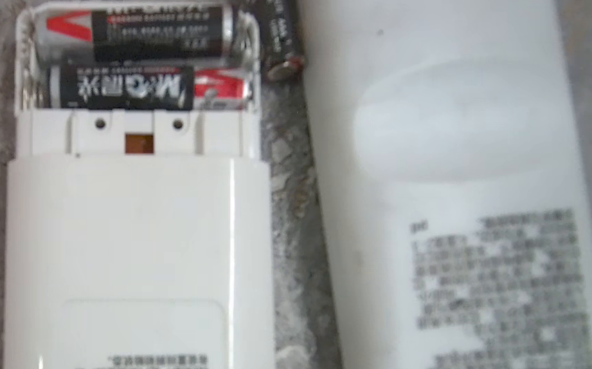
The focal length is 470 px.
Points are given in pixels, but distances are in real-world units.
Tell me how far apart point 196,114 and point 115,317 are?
42mm

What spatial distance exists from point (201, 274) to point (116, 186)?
0.073ft

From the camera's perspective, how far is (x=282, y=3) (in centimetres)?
11.2

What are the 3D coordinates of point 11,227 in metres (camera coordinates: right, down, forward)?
(-0.053, 0.007, 0.078)

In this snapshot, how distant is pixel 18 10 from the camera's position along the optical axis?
103mm

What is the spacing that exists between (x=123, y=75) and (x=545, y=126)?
0.082 m

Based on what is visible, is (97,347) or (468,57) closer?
(97,347)

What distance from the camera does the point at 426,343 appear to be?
9.6 centimetres

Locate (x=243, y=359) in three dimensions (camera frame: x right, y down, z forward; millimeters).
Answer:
(-9, 30, 85)

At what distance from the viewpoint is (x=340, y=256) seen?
102mm

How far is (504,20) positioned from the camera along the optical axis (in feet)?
0.372

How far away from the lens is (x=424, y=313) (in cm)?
9.7

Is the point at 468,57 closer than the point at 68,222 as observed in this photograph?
No

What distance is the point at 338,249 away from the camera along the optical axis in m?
0.102

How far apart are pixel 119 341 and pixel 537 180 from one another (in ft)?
0.276

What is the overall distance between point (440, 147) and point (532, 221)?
2.2cm

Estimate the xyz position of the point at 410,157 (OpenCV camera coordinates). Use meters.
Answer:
(0.020, -0.004, 0.102)

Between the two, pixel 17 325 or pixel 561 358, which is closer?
pixel 17 325

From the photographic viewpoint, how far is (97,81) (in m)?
0.091

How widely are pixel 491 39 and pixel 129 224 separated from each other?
0.077 meters

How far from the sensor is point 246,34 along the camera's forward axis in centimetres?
10.7
